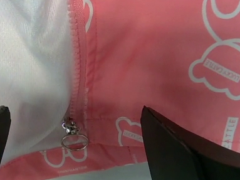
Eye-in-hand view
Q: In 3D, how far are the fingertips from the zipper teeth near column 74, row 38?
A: about 4.5 cm
